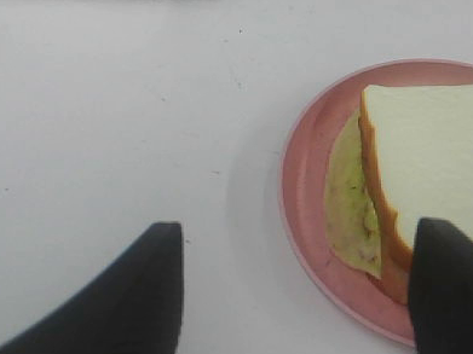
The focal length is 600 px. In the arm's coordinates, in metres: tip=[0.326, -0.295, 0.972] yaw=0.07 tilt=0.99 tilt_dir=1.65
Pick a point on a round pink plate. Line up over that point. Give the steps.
Round pink plate: at (309, 156)
Spot straight below the gripper: below the picture
Error right in the picture ≈ 0.010 m
Error up in the picture ≈ 0.170 m
Picture right, in the arm's axes = (cos(yaw), sin(yaw)) = (cos(0.07), sin(0.07)) = (0.998, 0.070)
Picture up, in the arm's axes = (-sin(yaw), cos(yaw)) = (-0.070, 0.998)
Move = error right · picture right + error up · picture up = 0.010 · (0.998, 0.070) + 0.170 · (-0.070, 0.998) = (-0.002, 0.170) m
New position = tip + move = (0.326, -0.295) + (-0.002, 0.170) = (0.324, -0.125) m
Length of the move = √((-0.002)² + 0.170²) = 0.170 m
Lined up before moving (within 0.02 m)? 0.170 ≥ 0.02, so no
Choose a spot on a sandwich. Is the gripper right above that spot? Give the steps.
Sandwich: at (460, 173)
Spot straight below the gripper: below the picture
Error right in the picture ≈ 0.097 m
Error up in the picture ≈ 0.129 m
Picture right, in the arm's axes = (cos(yaw), sin(yaw)) = (cos(0.07), sin(0.07)) = (0.998, 0.070)
Picture up, in the arm's axes = (-sin(yaw), cos(yaw)) = (-0.070, 0.998)
Move = error right · picture right + error up · picture up = 0.097 · (0.998, 0.070) + 0.129 · (-0.070, 0.998) = (0.088, 0.136) m
New position = tip + move = (0.326, -0.295) + (0.088, 0.136) = (0.414, -0.159) m
Length of the move = √(0.088² + 0.136²) = 0.162 m
Lined up (within 0.02 m)? 0.162 ≥ 0.02, so no
